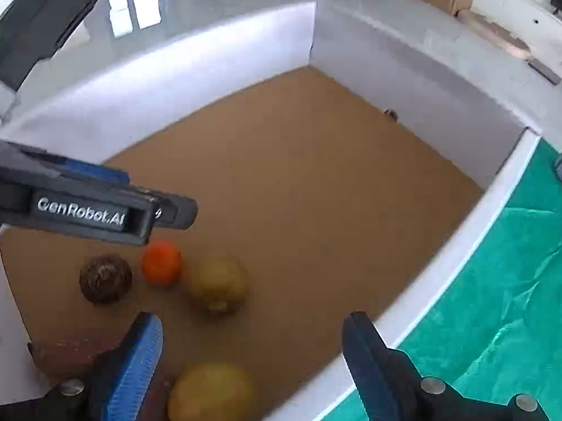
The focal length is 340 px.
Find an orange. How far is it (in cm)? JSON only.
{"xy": [161, 262], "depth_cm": 24.1}
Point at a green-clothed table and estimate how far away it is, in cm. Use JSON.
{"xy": [524, 348], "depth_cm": 21.4}
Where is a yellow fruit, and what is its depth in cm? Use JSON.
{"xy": [213, 401], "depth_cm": 17.3}
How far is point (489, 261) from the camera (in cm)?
26.1
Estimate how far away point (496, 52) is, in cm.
155.8
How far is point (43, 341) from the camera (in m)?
0.221
